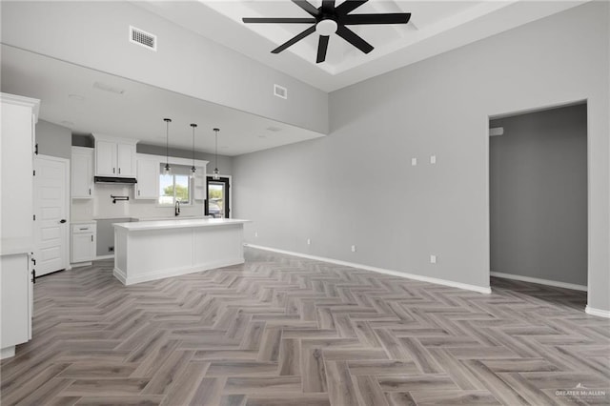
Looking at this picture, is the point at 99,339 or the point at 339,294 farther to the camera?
the point at 339,294

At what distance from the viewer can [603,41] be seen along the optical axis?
313 centimetres

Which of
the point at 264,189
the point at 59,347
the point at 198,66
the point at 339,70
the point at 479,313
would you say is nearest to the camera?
the point at 59,347

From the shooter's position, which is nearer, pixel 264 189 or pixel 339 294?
pixel 339 294

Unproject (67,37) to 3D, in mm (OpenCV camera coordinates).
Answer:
(-2503, -1740, 2834)

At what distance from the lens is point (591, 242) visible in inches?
126

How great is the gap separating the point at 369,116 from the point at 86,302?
5.37 meters

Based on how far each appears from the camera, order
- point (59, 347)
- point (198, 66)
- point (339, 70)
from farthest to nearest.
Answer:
point (339, 70), point (198, 66), point (59, 347)

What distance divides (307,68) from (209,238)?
369 cm

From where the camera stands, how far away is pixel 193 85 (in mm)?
3766

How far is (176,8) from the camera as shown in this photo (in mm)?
3309

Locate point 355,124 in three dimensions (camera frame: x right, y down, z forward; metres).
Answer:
(1.03, -1.61, 5.52)

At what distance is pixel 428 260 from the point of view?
177 inches

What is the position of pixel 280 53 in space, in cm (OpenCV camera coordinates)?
(-39, -240, 433)

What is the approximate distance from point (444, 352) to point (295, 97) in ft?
15.3

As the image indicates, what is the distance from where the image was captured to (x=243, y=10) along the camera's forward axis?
144 inches

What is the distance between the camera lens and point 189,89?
147 inches

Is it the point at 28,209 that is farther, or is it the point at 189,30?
the point at 189,30

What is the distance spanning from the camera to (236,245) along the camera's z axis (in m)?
5.72

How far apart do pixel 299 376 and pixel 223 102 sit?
12.2ft

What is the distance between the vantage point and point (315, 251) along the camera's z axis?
6.25 meters

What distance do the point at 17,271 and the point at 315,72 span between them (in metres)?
4.87

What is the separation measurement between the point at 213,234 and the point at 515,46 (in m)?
5.72
